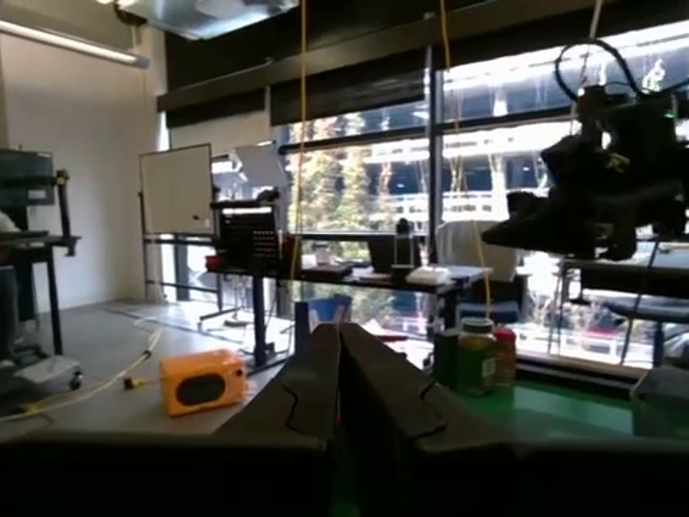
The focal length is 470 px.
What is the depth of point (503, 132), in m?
3.04
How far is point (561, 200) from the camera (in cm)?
44.9
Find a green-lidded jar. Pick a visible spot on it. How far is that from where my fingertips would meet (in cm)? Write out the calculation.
Where the fingertips would meet: at (338, 344), depth ≈ 11.0 cm
Green-lidded jar: at (474, 375), depth ≈ 68.4 cm
Ahead = object depth − fingertip depth = 68.4 − 11.0 = 57.4 cm
Right of the fingertips ≈ 25.4 cm
Down from the fingertips ≈ 14.7 cm
Distance = √(ahead² + right² + down²) = √(57.4² + 25.4² + 14.7²) = 64.5 cm
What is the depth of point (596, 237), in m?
0.43
